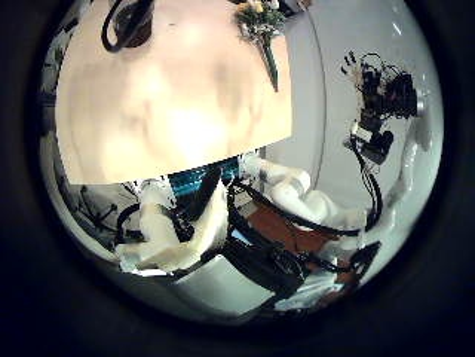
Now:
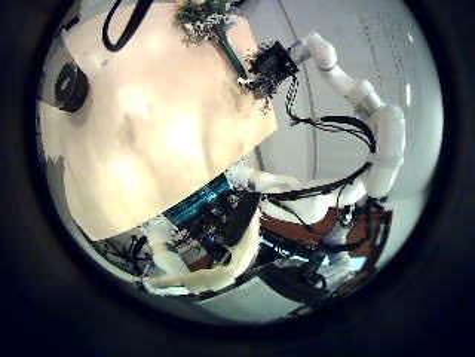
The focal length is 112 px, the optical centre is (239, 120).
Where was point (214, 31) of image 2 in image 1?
[263, 37]
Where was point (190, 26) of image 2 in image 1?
[246, 26]
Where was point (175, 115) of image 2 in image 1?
[218, 88]
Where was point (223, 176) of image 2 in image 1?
[234, 160]
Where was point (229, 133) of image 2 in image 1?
[253, 121]
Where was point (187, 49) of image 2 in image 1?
[237, 44]
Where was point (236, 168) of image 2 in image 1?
[249, 157]
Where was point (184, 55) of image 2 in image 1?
[236, 47]
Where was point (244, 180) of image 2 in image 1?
[254, 169]
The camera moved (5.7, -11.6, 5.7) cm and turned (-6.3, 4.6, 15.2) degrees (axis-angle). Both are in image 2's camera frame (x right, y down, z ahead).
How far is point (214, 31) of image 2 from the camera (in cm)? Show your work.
Match in image 1: (263, 37)
Lens distortion: too large to triangulate
Depth by eye ≈ 35.1 cm
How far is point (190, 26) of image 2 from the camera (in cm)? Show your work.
Match in image 1: (246, 26)
Lens distortion: too large to triangulate
Depth by eye ≈ 31.0 cm
